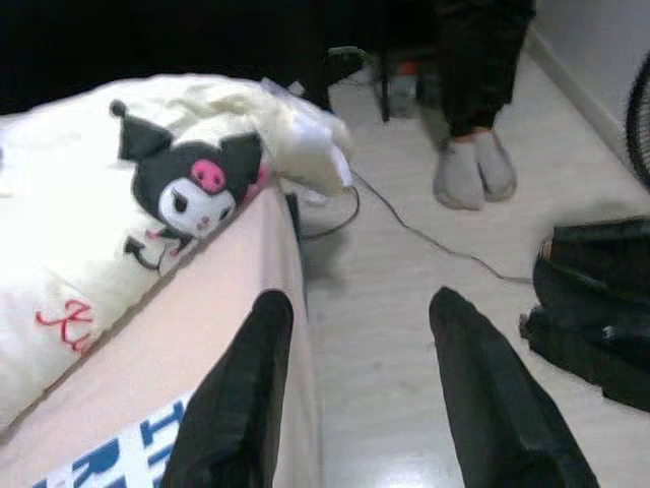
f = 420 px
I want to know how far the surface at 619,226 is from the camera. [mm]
867 mm
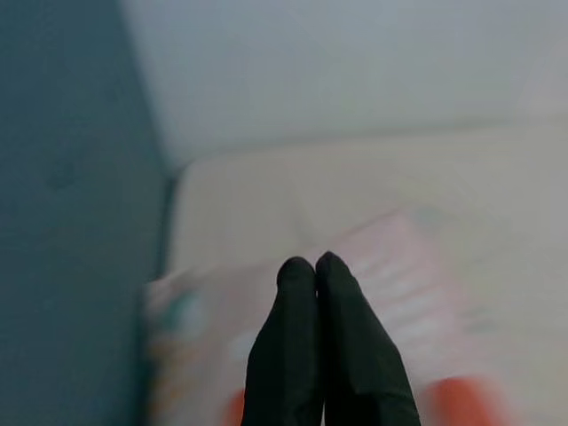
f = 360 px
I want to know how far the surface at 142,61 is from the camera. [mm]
651 mm
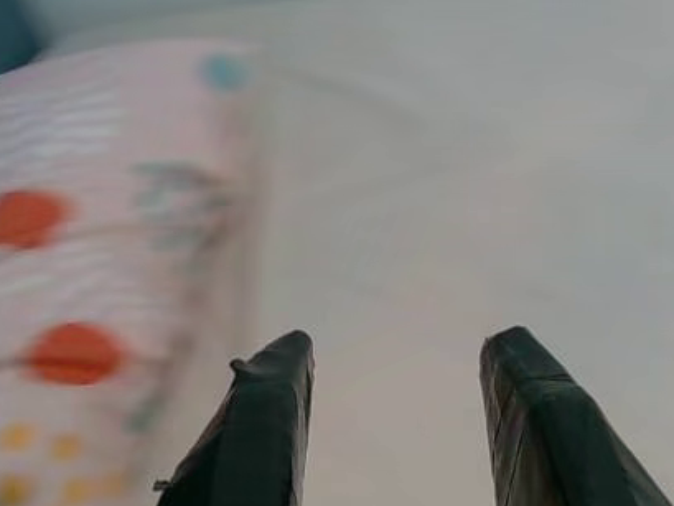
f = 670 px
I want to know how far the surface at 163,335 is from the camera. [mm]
419 mm
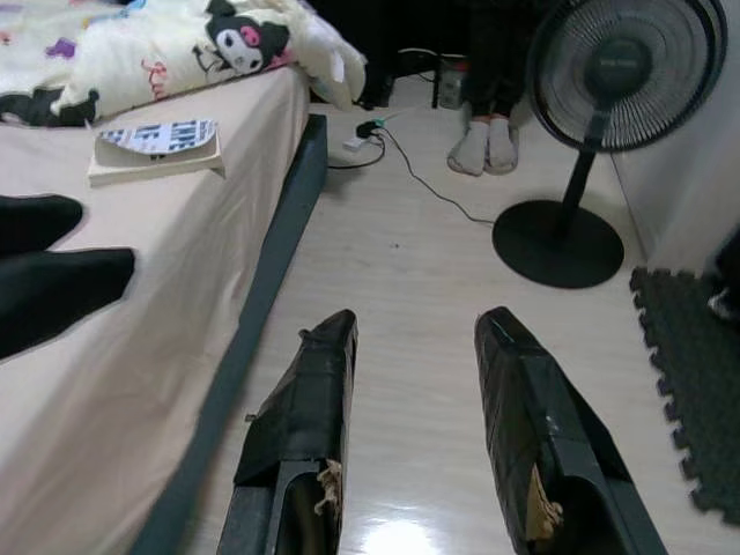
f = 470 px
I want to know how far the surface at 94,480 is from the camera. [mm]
531 mm
